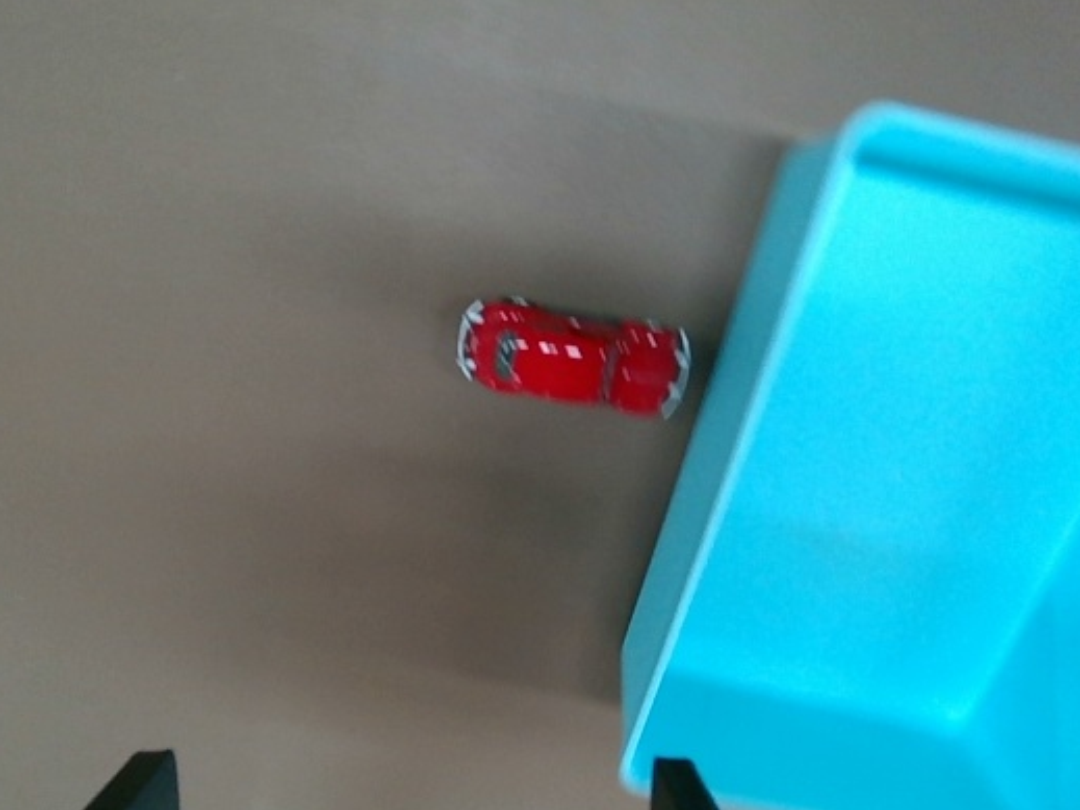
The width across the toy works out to 4 centimeters.
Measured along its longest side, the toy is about 12 centimeters.
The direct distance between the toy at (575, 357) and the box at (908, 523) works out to 22 centimeters.
